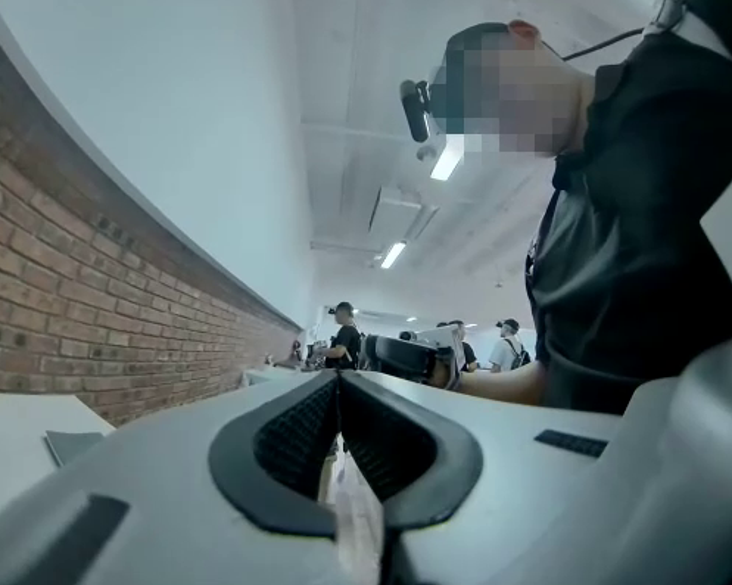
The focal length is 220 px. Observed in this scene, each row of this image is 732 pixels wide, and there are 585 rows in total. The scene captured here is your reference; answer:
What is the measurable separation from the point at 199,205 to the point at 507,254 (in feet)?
15.202

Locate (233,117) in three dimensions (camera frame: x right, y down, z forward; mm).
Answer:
(-620, -834, 752)

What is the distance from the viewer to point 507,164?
2.129 metres

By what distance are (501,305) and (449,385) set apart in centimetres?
546.0

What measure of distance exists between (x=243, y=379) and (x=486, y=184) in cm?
345.2

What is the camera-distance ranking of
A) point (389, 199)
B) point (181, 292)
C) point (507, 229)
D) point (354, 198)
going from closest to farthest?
point (181, 292)
point (389, 199)
point (354, 198)
point (507, 229)

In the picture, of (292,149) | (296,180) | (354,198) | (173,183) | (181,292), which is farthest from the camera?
(354,198)

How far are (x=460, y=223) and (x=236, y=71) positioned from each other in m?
3.328

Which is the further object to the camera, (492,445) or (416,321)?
(416,321)

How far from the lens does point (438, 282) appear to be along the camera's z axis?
5182mm

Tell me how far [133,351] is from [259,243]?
1.075 metres

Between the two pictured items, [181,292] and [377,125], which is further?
[377,125]

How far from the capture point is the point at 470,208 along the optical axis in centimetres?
291.1

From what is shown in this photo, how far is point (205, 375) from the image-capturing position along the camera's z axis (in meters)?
1.210

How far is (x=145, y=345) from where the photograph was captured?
0.678 metres

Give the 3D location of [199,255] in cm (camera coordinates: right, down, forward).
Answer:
(-85.7, -17.1, 95.2)

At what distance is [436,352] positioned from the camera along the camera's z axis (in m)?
0.293

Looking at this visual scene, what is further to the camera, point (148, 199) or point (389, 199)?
point (389, 199)

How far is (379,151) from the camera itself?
2130 mm

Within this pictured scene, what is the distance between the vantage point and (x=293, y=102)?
1.435 m

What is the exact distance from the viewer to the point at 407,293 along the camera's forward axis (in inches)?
198.53

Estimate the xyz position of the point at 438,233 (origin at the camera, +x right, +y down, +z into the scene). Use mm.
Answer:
(1208, -949, 3568)

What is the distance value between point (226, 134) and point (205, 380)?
146.4 centimetres
